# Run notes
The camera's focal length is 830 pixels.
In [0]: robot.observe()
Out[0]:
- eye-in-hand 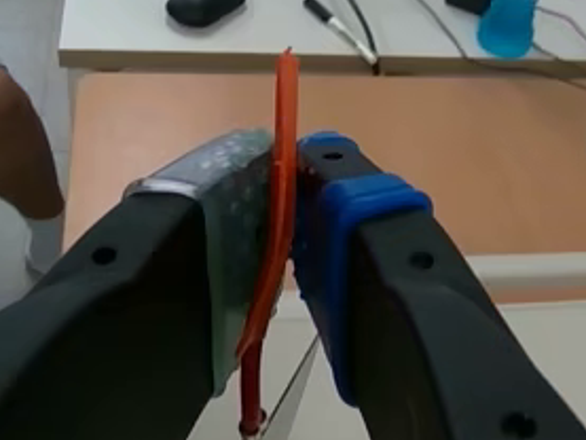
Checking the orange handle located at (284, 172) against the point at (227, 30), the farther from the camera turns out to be the point at (227, 30).
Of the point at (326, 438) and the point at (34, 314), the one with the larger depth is the point at (326, 438).
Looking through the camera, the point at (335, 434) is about thirty-nine centimetres away.
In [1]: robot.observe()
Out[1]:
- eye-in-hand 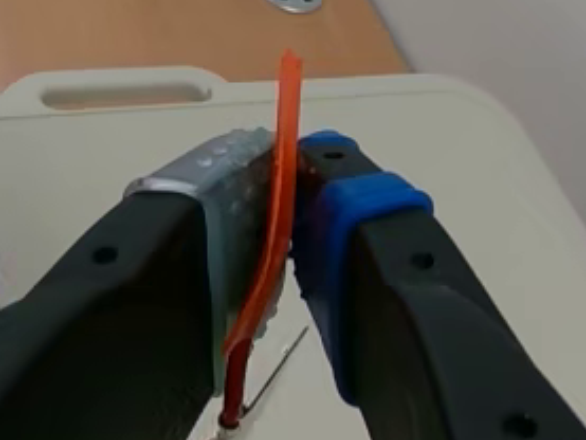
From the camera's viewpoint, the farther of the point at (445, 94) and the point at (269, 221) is the point at (445, 94).
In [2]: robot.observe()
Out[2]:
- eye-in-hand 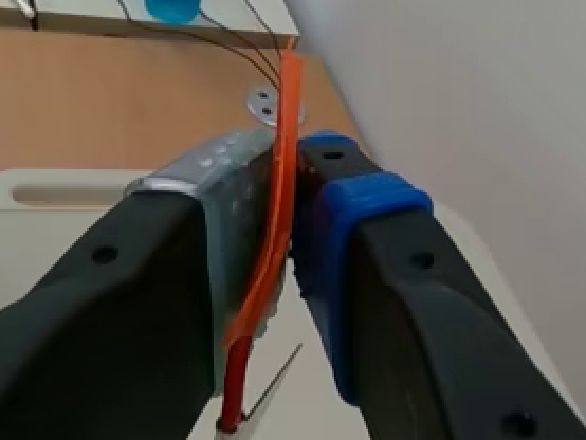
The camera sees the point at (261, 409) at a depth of forty-six centimetres.
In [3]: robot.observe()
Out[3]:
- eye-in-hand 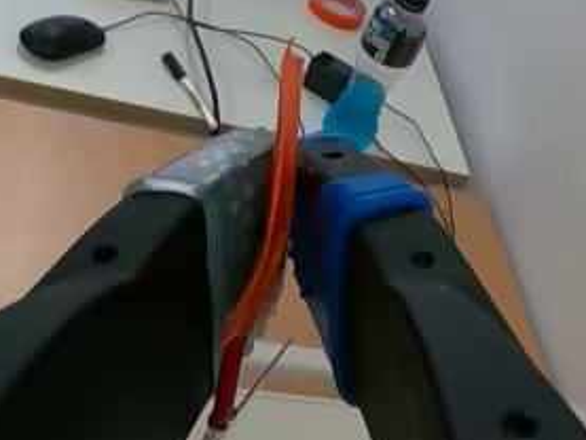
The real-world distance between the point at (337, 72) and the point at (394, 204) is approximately ninety-six centimetres.
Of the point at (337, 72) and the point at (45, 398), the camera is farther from the point at (337, 72).
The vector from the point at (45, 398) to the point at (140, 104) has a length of ninety centimetres.
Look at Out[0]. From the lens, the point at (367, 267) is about ten centimetres away.
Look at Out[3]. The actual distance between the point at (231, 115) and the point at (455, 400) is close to ninety-four centimetres.
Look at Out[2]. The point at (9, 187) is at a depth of fifty-one centimetres.
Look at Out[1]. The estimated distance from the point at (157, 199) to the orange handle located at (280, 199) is two centimetres.
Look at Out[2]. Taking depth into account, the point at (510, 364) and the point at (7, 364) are four centimetres apart.
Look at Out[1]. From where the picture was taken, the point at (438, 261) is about nine centimetres away.
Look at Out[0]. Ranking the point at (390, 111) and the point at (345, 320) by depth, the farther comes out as the point at (390, 111).
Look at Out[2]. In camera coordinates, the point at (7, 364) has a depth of seven centimetres.
